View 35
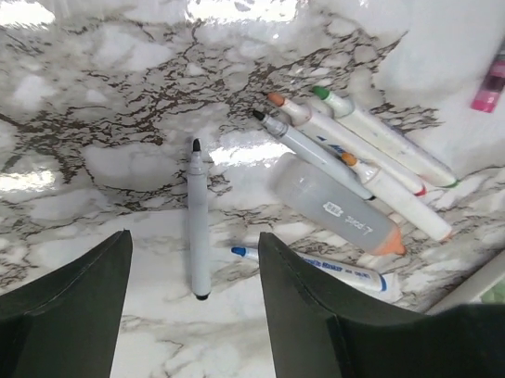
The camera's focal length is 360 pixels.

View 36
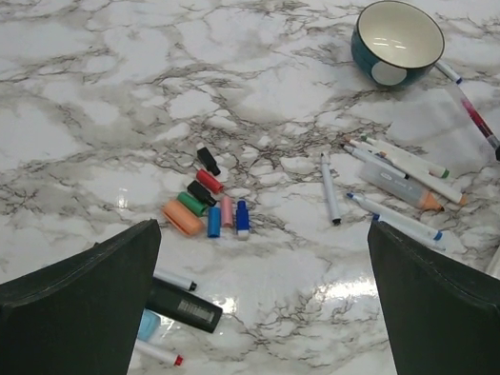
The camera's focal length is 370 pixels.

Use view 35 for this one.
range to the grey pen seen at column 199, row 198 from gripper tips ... 3.1 centimetres
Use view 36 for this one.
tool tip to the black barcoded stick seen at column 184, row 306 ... 22.4 centimetres
